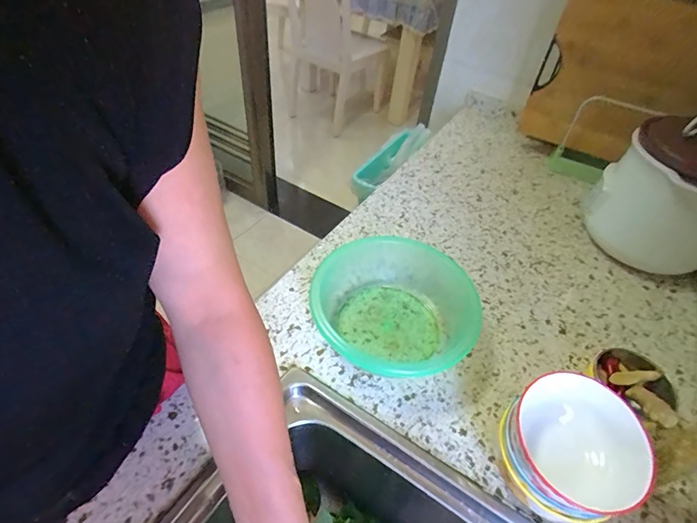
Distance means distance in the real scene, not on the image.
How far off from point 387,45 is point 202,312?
2391 mm

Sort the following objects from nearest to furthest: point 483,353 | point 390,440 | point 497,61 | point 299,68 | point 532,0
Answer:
point 390,440
point 483,353
point 532,0
point 497,61
point 299,68

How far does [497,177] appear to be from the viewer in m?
0.903

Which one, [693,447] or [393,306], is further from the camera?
[393,306]

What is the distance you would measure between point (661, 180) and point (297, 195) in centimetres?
174.6

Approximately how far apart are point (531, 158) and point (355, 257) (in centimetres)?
55.8

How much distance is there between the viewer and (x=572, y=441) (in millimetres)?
432

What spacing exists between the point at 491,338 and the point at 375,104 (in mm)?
2286

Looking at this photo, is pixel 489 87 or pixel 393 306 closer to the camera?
pixel 393 306

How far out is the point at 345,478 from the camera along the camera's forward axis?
61.8 centimetres

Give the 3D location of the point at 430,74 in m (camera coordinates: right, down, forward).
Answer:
(0.236, -0.539, 1.176)

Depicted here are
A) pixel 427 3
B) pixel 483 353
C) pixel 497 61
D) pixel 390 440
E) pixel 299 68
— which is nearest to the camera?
pixel 390 440

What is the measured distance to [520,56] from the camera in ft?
3.112

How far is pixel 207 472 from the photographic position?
446 mm

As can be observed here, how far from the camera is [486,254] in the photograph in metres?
0.721

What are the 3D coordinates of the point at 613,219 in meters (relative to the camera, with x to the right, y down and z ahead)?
(0.515, -0.081, 0.792)

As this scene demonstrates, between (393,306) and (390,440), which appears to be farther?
(393,306)

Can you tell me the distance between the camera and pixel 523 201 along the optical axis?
84.0 centimetres

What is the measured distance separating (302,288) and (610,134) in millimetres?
699

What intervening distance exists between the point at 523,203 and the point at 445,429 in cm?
52.3

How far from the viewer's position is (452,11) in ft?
3.261

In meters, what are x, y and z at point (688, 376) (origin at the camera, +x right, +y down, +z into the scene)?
(0.478, 0.161, 0.574)

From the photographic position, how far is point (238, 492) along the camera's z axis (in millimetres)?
327
